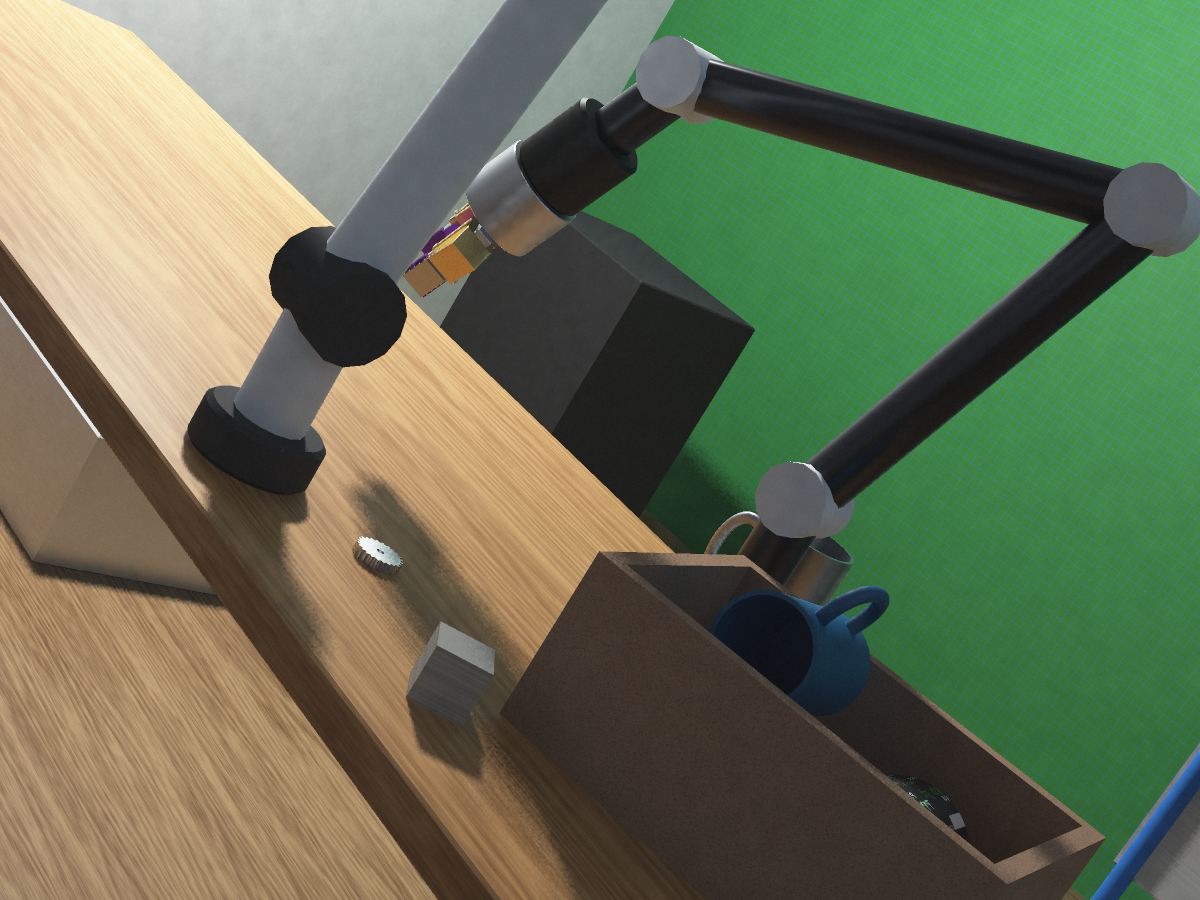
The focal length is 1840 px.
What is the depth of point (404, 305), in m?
1.216
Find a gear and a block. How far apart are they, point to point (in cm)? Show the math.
Gear: pixel (377, 556), depth ≈ 121.5 cm
Block: pixel (451, 674), depth ≈ 105.9 cm
Offset in the image plane ≈ 8.5 cm
Depth offset = 121.5 − 105.9 = 15.6 cm
Straight-line distance = √(offset in the image plane² + depth offset²) = √(8.5² + 15.6²) = 17.8 cm
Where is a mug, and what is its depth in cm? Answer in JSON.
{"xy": [789, 643], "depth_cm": 117.9}
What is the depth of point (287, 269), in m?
1.220
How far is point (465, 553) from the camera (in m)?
1.338
